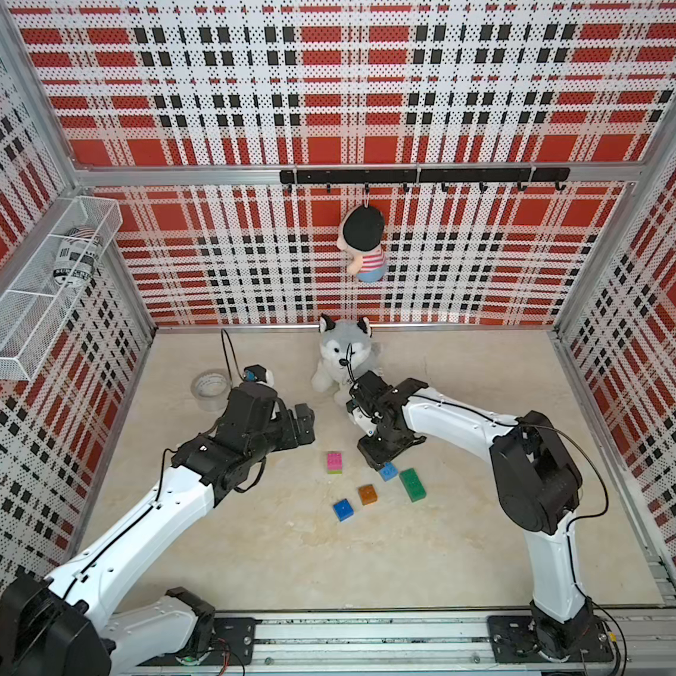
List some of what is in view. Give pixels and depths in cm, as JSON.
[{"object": "pink green lego stack", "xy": [335, 463], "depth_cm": 94.1}, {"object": "green long lego brick", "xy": [411, 482], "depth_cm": 93.0}, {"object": "orange square lego brick", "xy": [367, 494], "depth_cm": 91.2}, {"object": "dark blue square lego brick", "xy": [343, 509], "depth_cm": 88.6}, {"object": "hanging boy doll", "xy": [361, 233], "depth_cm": 94.9}, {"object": "aluminium base rail", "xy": [473, 642], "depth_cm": 76.1}]
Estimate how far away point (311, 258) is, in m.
1.117
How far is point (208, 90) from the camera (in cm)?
80.8
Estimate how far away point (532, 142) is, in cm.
88.6
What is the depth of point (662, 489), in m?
0.907
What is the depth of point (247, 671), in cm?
71.8
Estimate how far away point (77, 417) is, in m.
0.947
